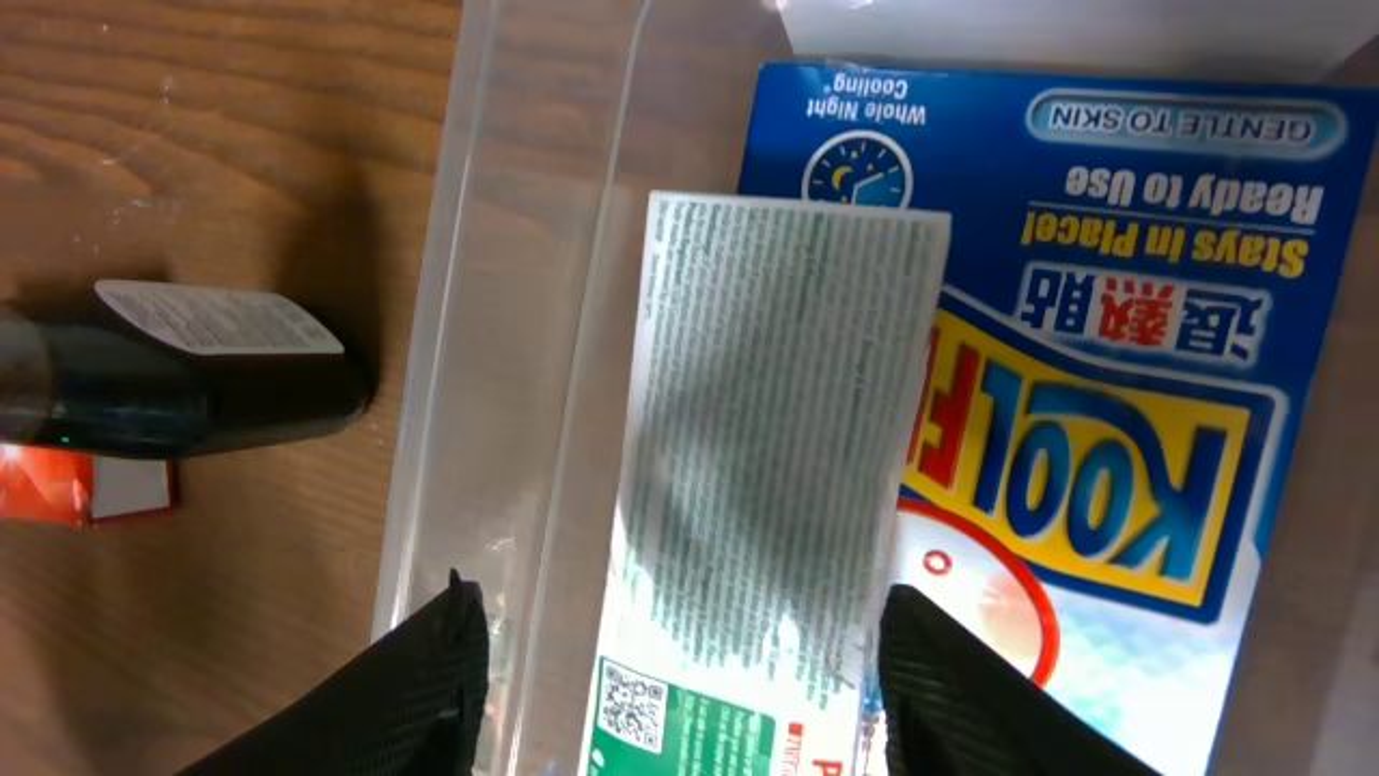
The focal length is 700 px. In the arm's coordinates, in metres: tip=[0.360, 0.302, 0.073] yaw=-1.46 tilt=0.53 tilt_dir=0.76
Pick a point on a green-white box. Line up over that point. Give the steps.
Green-white box: pixel (776, 432)
Spot straight below the gripper: (724, 598)
Offset right in the image ≈ 0.008 m
Offset up in the image ≈ 0.027 m
Image right, in the arm's axes = (cos(yaw), sin(yaw)) = (cos(-1.46), sin(-1.46)) = (0.111, -0.994)
Image up, in the arm's axes = (-sin(yaw), cos(yaw)) = (0.994, 0.111)
Move = offset right × image right + offset up × image up = 0.008 × (0.111, -0.994) + 0.027 × (0.994, 0.111) = (0.028, -0.005) m
Target = tip + move = (0.360, 0.302) + (0.028, -0.005) = (0.388, 0.297) m
Length of the move = √(0.028² + (-0.005)²) = 0.028 m
Lined up to begin with (within 0.02 m)? 0.028 ≥ 0.02, so no
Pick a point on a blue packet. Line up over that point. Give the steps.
Blue packet: pixel (1121, 432)
Spot straight below the gripper: (724, 598)
Offset right in the image ≈ 0.062 m
Offset up in the image ≈ 0.026 m
Image right, in the arm's axes = (cos(yaw), sin(yaw)) = (cos(-1.46), sin(-1.46)) = (0.111, -0.994)
Image up, in the arm's axes = (-sin(yaw), cos(yaw)) = (0.994, 0.111)
Move = offset right × image right + offset up × image up = 0.062 × (0.111, -0.994) + 0.026 × (0.994, 0.111) = (0.033, -0.059) m
Target = tip + move = (0.360, 0.302) + (0.033, -0.059) = (0.393, 0.243) m
Length of the move = √(0.033² + (-0.059)²) = 0.068 m
Lined up to begin with (within 0.02 m)? 0.068 ≥ 0.02, so no
